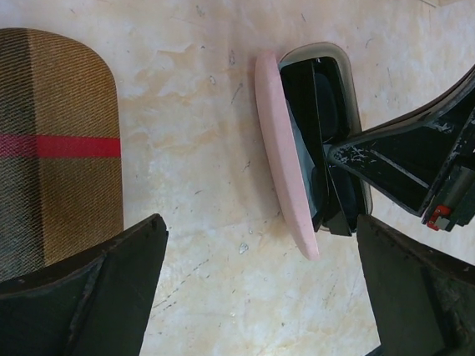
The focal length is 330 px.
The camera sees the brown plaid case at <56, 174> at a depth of 142 mm.
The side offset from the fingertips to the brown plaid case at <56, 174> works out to 90 mm left.
